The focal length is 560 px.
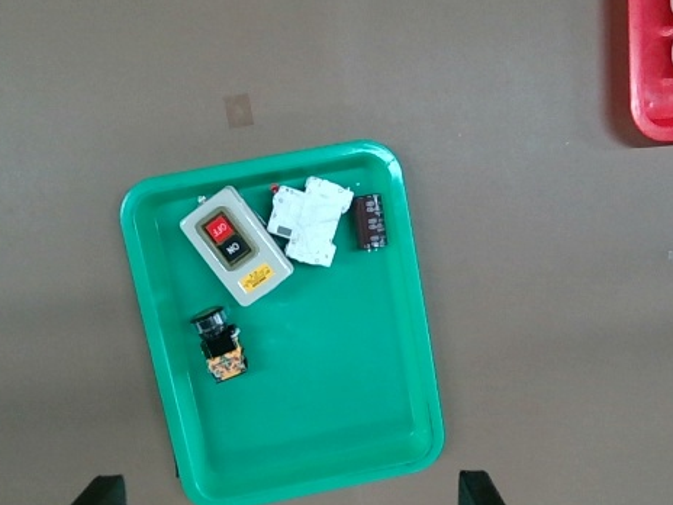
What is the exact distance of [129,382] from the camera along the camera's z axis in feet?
1.812

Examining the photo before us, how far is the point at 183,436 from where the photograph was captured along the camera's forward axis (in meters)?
0.531

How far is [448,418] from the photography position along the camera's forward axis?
1.917 feet

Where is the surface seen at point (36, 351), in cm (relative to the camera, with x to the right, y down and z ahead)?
(-29.3, 9.7, 54.1)

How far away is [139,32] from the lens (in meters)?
0.520

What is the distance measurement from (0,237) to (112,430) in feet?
0.710

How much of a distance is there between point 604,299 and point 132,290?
479mm

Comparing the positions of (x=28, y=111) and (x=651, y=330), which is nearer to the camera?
(x=28, y=111)

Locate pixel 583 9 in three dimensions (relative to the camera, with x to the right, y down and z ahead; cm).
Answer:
(24.0, -23.6, 55.2)

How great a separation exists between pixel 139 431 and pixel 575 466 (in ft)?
1.517

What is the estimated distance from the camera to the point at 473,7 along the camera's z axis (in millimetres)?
543

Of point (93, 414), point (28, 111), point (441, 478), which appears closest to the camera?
point (28, 111)

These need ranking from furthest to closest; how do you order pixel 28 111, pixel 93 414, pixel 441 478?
pixel 441 478
pixel 93 414
pixel 28 111

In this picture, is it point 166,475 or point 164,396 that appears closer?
point 164,396

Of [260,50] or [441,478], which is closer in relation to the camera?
[260,50]

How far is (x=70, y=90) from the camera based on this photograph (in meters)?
0.520

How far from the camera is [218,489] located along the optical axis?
1.806ft

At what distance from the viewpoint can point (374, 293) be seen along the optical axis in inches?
22.05

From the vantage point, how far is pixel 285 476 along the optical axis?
558 mm

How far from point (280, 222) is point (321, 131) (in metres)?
0.101

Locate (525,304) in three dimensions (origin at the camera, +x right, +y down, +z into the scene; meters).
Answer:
(0.195, 0.053, 0.578)

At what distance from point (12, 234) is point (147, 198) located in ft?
0.462

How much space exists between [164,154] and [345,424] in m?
0.322
